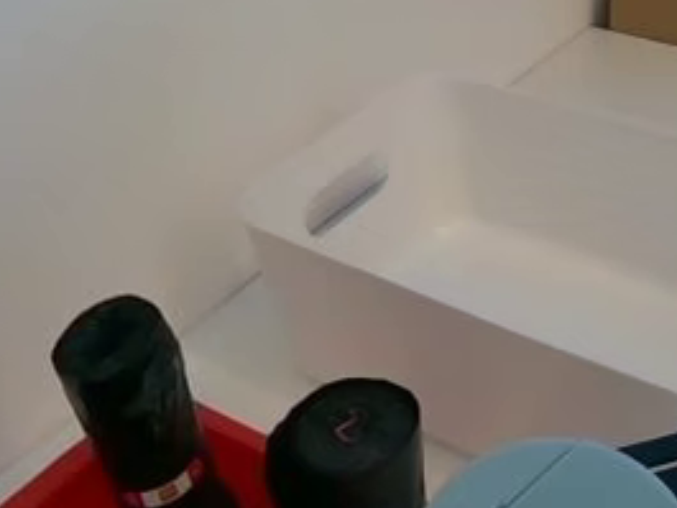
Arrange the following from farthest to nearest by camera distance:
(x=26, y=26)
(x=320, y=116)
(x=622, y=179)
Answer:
(x=320, y=116), (x=622, y=179), (x=26, y=26)

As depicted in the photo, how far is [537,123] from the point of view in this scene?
0.63m

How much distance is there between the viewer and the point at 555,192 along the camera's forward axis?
64.2 cm

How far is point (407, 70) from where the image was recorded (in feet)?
2.48

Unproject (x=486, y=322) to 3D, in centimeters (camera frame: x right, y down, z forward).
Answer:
(6.8, 3.1, 45.7)

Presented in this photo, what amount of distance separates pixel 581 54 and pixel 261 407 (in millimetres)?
483

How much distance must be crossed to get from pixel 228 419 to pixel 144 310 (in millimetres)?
102

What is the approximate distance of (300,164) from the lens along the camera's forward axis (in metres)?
0.61

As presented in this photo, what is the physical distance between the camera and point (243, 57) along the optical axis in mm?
628

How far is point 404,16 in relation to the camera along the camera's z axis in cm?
73.3

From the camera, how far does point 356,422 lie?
35.4 centimetres

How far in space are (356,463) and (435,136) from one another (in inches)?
14.54

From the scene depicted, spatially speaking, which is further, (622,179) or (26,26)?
(622,179)

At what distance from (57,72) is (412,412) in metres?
0.28

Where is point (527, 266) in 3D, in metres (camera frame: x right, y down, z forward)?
(0.126, 0.008, 0.662)

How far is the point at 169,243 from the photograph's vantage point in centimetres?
63.1

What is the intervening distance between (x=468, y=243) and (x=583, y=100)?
22.2cm

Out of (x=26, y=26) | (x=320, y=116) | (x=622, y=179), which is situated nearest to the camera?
(x=26, y=26)

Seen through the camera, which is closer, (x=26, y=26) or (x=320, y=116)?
(x=26, y=26)

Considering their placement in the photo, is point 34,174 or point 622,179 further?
point 622,179

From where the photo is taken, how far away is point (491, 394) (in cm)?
48.8

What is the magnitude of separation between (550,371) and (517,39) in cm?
48.2

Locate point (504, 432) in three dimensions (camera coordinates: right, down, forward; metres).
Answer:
(0.084, 0.090, 0.503)
